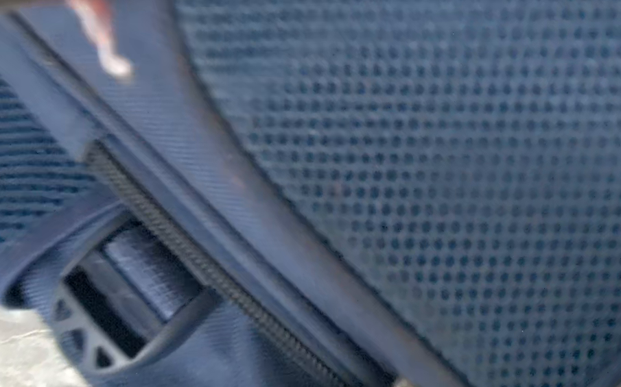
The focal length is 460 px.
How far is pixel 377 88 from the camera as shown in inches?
2.49

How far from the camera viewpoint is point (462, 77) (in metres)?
0.06

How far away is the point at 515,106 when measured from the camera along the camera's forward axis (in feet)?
0.19

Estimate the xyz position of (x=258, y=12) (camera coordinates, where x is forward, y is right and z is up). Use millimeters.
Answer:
(65, -7, 23)

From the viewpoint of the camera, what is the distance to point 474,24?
0.193 feet

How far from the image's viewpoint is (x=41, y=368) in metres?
0.18

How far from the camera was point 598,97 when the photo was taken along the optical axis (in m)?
0.06

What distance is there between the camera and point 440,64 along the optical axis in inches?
2.39

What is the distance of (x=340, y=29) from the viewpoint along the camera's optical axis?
6.3cm

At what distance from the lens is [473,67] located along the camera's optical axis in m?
0.06

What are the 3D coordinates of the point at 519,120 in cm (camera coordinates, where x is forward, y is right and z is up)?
(5.9, 2.8, 0.9)

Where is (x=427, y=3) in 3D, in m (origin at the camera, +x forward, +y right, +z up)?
(0.060, 0.016, 0.024)
